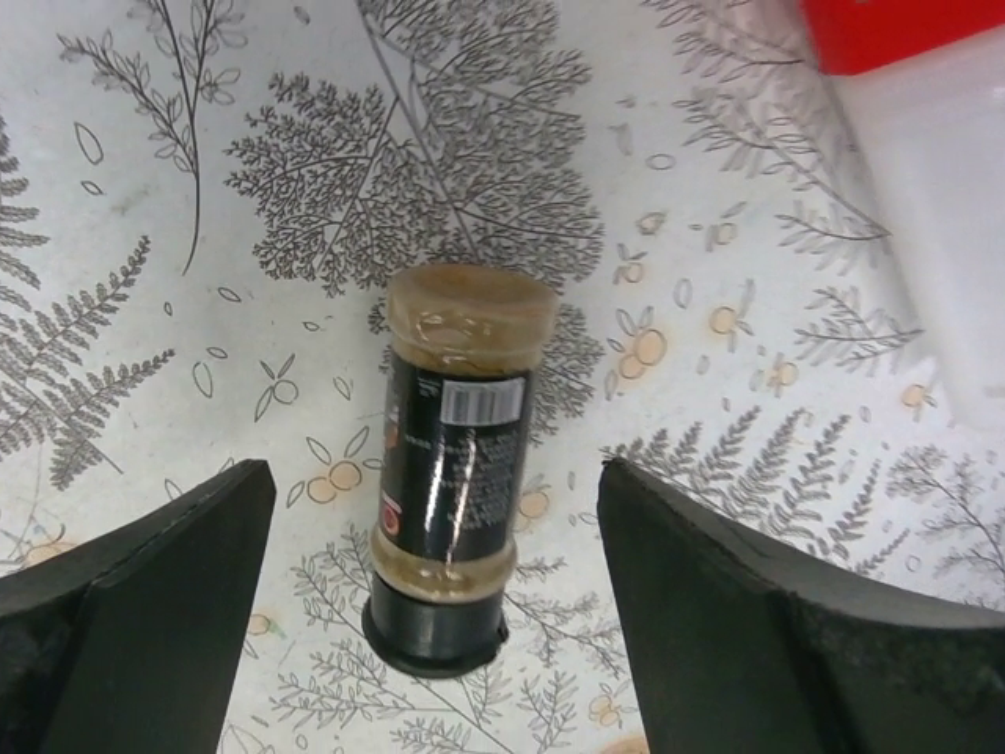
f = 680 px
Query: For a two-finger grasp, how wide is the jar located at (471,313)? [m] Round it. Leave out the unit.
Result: 0.03
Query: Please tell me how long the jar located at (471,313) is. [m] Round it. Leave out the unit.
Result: 0.11
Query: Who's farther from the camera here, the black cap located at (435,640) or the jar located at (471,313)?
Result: black cap
